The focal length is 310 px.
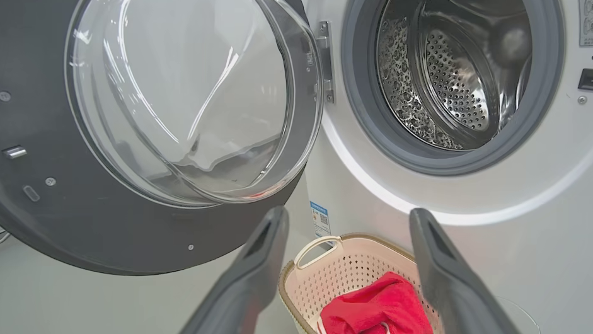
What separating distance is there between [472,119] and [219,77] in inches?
12.94

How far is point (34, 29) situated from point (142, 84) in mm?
86

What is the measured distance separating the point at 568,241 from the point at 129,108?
1.720 feet

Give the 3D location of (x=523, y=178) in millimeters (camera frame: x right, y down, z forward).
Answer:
(298, 13, 378)

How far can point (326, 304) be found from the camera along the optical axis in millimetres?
598

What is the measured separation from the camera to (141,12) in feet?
1.107

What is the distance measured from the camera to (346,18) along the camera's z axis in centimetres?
48.8

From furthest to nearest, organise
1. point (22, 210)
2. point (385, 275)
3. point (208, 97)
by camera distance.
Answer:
1. point (385, 275)
2. point (208, 97)
3. point (22, 210)

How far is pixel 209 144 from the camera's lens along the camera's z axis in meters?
0.388

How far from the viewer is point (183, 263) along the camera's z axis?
40.2 centimetres

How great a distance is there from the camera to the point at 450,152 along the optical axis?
45.2cm

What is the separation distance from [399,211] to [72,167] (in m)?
0.440

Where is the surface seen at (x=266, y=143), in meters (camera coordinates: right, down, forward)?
(-0.041, -0.031, 0.442)

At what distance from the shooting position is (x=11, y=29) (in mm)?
272

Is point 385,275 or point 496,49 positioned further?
point 385,275

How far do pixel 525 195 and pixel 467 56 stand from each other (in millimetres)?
198

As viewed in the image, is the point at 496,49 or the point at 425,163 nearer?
the point at 496,49

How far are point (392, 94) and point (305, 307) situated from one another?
41.4 cm

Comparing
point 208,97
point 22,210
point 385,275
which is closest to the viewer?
point 22,210

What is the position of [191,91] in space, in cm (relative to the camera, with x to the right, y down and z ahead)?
(-11.4, -8.1, 37.4)

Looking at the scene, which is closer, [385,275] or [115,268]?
[115,268]

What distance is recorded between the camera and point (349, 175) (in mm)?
582

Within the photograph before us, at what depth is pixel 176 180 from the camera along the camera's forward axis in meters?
0.367
